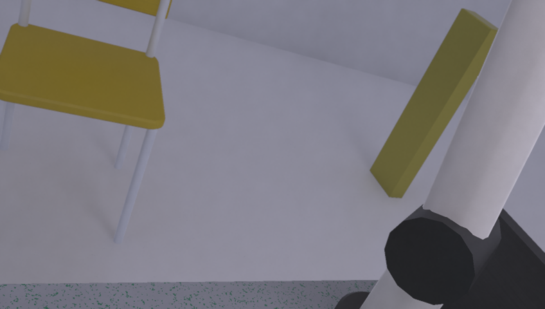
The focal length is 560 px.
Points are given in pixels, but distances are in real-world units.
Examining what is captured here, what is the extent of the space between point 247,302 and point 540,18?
0.43 metres

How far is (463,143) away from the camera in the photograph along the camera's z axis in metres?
0.53

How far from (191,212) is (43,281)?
592 mm

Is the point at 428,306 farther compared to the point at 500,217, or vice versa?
the point at 500,217

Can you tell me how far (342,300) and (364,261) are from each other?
58.53 inches

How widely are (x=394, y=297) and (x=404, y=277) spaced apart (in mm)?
42

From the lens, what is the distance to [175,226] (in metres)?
1.90

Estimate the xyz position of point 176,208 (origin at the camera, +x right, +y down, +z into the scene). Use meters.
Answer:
(-0.337, 0.188, 1.976)

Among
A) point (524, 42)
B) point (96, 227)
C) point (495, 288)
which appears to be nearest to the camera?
point (524, 42)

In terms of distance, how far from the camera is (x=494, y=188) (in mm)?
529

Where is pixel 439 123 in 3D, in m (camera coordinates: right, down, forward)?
(0.711, -0.133, 2.399)

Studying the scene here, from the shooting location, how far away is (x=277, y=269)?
191.0 cm

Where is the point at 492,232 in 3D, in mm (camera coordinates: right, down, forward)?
(230, 82, 588)

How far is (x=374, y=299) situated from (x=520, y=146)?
23.9 centimetres

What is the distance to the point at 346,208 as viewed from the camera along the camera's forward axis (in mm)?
2386

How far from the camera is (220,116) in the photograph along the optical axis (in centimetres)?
263.4

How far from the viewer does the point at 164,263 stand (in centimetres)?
174.0

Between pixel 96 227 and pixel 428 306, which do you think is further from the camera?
pixel 96 227

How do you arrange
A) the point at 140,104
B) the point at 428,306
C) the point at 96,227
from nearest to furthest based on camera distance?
1. the point at 428,306
2. the point at 140,104
3. the point at 96,227

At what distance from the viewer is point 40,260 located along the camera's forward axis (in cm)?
157.6

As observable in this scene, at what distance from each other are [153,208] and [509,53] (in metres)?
1.59

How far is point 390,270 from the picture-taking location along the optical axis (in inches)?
23.10
